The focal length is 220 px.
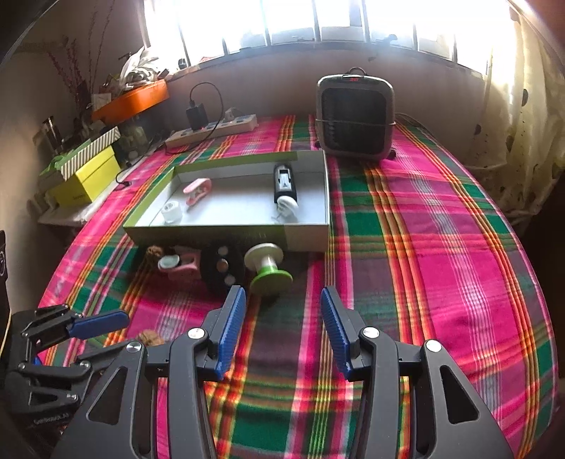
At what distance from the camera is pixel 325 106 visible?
0.271 meters

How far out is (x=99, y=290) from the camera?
201 millimetres

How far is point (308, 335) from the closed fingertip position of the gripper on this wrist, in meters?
0.046

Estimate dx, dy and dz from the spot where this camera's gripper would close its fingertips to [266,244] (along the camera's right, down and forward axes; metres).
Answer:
(-0.012, -0.030, 0.045)

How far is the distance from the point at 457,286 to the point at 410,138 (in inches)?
14.39

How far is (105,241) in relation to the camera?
0.884ft

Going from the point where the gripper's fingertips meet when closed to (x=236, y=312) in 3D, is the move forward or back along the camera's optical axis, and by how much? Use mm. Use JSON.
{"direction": "back", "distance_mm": 32}

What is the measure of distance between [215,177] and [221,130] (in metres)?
0.239

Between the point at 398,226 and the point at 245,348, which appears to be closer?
the point at 245,348

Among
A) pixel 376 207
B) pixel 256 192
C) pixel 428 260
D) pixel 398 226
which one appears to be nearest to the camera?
pixel 428 260

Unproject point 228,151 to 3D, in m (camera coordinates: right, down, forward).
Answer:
(-0.104, -0.168, 0.399)

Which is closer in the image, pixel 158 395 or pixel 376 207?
pixel 158 395

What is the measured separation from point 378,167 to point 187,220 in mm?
282

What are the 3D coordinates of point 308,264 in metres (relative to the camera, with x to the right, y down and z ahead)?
(0.025, 0.025, 0.194)

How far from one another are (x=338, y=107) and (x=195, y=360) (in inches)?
12.68

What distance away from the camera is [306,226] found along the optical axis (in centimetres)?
17.7

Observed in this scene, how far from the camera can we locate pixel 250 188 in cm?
28.8

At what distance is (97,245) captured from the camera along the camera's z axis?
265mm

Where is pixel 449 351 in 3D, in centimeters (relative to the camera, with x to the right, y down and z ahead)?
(12.9, 8.8, 11.1)

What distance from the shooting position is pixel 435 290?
151 millimetres

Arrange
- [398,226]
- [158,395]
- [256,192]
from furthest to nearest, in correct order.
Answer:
[256,192], [398,226], [158,395]

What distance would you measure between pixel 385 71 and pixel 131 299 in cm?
71.8

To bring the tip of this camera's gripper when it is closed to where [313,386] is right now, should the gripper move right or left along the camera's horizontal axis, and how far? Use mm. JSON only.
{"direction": "right", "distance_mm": 21}

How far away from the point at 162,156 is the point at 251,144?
26.4 centimetres

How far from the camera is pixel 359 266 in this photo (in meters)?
0.184

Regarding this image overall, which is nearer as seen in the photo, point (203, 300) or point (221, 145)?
point (203, 300)

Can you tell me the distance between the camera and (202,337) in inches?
2.93
